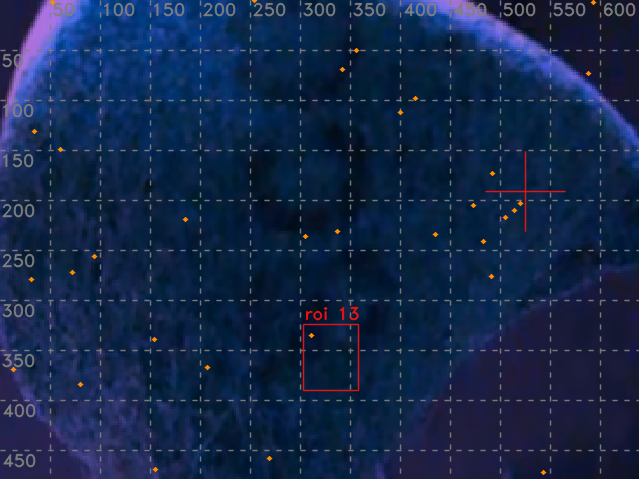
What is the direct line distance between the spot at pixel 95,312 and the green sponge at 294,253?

1.7 cm

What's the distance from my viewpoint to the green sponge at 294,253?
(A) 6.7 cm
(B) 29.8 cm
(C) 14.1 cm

(A) 6.7 cm

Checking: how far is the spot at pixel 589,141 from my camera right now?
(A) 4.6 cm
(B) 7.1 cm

(B) 7.1 cm

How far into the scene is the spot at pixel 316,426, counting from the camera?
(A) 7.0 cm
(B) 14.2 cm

(A) 7.0 cm

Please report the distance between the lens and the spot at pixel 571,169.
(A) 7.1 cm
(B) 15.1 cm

(A) 7.1 cm

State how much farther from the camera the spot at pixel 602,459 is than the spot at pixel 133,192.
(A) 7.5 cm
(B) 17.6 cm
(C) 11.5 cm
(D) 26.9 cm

(C) 11.5 cm

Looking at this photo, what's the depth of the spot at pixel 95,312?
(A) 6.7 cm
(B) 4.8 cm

(A) 6.7 cm

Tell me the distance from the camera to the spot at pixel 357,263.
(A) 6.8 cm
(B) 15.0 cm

(A) 6.8 cm

